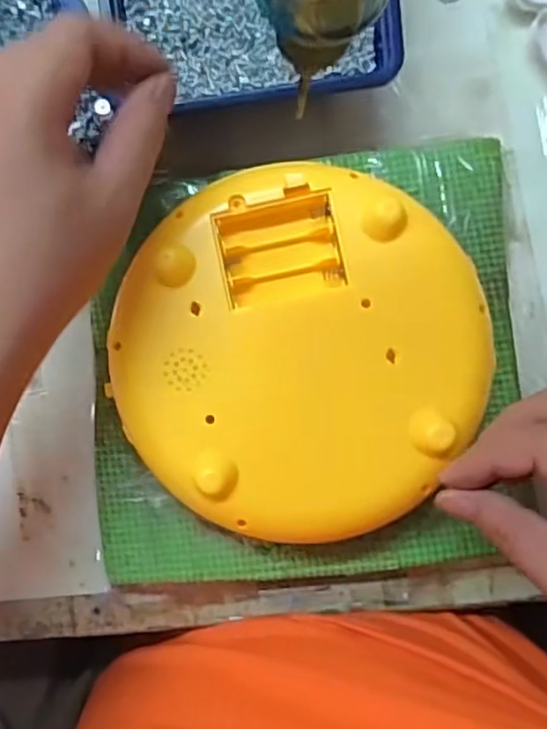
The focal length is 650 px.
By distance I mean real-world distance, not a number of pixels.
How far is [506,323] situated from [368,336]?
0.290ft

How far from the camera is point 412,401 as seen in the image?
310 millimetres

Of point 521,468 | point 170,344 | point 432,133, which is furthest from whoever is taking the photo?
point 432,133

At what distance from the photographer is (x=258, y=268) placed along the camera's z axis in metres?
0.326

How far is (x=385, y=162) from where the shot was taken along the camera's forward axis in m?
0.362

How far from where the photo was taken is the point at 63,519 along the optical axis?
1.164 feet

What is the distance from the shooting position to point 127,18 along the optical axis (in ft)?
1.067

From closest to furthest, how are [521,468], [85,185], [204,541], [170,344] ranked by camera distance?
[85,185], [521,468], [170,344], [204,541]

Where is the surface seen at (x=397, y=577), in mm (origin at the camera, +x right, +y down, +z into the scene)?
(63, 112, 355)

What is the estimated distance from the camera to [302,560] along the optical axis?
346mm

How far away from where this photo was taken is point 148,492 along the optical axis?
0.344m

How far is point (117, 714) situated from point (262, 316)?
22.5cm

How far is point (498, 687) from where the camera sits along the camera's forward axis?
31.1 centimetres

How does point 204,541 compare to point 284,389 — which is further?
point 204,541

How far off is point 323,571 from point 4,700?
0.857ft

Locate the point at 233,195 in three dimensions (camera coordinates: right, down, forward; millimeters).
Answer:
(-21, -82, 317)

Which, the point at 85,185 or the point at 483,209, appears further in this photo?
the point at 483,209

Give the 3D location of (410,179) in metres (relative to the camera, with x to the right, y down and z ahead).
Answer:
(0.071, -0.099, 0.362)

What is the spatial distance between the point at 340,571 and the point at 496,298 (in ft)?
0.539

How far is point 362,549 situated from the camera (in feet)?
1.134

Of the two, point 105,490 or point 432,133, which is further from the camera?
point 432,133

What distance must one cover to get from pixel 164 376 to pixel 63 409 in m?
0.085

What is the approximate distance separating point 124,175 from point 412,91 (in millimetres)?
202
